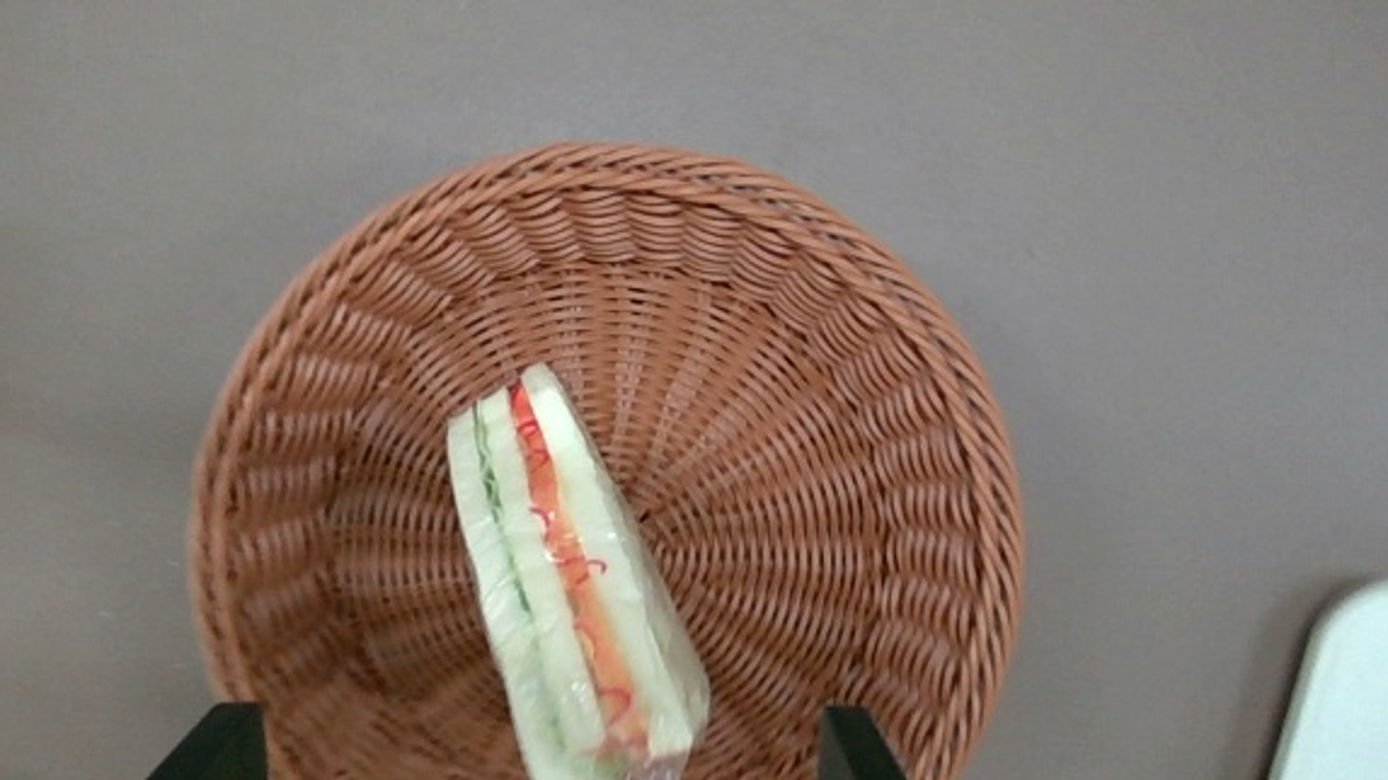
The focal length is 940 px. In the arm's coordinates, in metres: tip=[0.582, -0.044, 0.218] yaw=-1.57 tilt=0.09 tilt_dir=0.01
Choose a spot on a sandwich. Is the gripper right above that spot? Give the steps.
Sandwich: at (572, 601)
Going straight down, the gripper lands at: (578, 559)
Offset right in the picture ≈ -0.002 m
Offset up in the picture ≈ -0.012 m
Picture right, in the arm's axes = (cos(yaw), sin(yaw)) = (cos(-1.57), sin(-1.57)) = (0.001, -1.000)
Picture up, in the arm's axes = (-sin(yaw), cos(yaw)) = (1.000, 0.001)
Move = offset right × picture right + offset up × picture up = -0.002 × (0.001, -1.000) + (-0.012) × (1.000, 0.001) = (-0.012, 0.002) m
Target = tip + move = (0.582, -0.044) + (-0.012, 0.002) = (0.570, -0.042) m
Distance to move = √((-0.012)² + 0.002²) = 0.012 m
Lined up (within 0.02 m)? 0.012 < 0.02, so yes
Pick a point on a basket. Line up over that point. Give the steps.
Basket: at (853, 459)
Going straight down, the gripper lands at: (578, 559)
Offset right in the picture ≈ 0.105 m
Offset up in the picture ≈ 0.021 m
Picture right, in the arm's axes = (cos(yaw), sin(yaw)) = (cos(-1.57), sin(-1.57)) = (0.001, -1.000)
Picture up, in the arm's axes = (-sin(yaw), cos(yaw)) = (1.000, 0.001)
Move = offset right × picture right + offset up × picture up = 0.105 × (0.001, -1.000) + 0.021 × (1.000, 0.001) = (0.021, -0.105) m
Target = tip + move = (0.582, -0.044) + (0.021, -0.105) = (0.603, -0.149) m
Distance to move = √(0.021² + (-0.105)²) = 0.107 m
Lined up before the move (within 0.02 m)? 0.107 ≥ 0.02, so no
